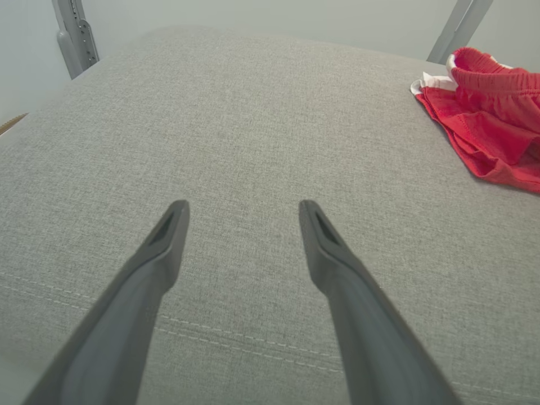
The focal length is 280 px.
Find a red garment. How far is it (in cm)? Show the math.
Position in the image: (505, 134)
Edge pixels: (489, 181), (529, 72)
Span in the image = √((529 − 489)² + (181 − 72)²) = 116 px
True span ≈ 9.5 cm
Depth = focal length × true span / span in the image = 280 × 9.5 / 116 = 22.9 cm
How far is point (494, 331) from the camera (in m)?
0.16
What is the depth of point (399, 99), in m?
0.30
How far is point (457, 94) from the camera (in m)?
0.27
